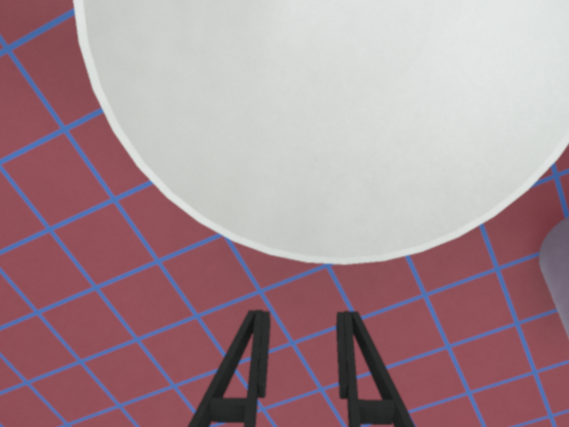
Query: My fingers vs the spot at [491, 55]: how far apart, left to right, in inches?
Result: 2.9 inches right or so.
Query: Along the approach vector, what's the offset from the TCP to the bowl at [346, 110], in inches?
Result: 5.5 inches.
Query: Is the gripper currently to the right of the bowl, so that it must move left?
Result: no
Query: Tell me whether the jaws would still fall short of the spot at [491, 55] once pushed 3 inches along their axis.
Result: yes
